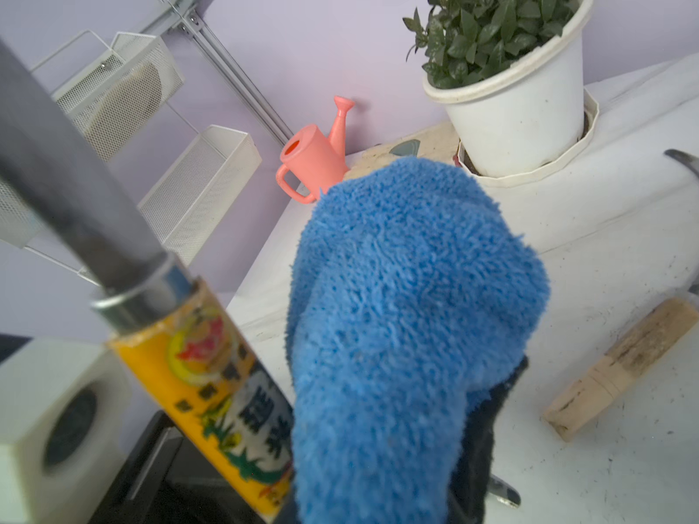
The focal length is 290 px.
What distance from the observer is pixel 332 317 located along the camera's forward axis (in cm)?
6.1

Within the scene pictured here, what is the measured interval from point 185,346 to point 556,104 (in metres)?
0.37

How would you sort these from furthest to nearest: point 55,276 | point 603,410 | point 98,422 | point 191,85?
point 191,85, point 55,276, point 603,410, point 98,422

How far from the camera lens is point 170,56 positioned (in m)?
0.47

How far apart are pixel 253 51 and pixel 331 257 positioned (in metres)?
0.71

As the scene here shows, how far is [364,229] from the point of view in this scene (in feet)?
0.23

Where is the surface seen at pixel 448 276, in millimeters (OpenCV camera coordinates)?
(20, 3, 59)

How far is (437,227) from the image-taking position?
0.06 meters

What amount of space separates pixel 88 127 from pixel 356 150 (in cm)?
48.5

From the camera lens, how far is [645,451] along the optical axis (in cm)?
18.6

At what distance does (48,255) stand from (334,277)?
2.067ft

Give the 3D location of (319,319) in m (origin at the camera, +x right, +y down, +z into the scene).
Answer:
(-0.006, 0.011, 0.063)

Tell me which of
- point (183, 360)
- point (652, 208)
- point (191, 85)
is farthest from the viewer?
point (191, 85)

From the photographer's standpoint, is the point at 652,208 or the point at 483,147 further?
the point at 483,147

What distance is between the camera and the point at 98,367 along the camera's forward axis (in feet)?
0.28

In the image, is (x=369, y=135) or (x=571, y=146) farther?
(x=369, y=135)

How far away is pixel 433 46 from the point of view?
0.30m

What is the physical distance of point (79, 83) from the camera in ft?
1.62

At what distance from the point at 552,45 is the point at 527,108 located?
0.174 ft

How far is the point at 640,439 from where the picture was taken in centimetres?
19.0

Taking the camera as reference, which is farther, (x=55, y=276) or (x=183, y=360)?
(x=55, y=276)

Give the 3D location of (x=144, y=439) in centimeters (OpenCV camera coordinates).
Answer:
(-9.4, 7.6, 14.3)

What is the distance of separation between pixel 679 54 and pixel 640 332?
1.185 ft
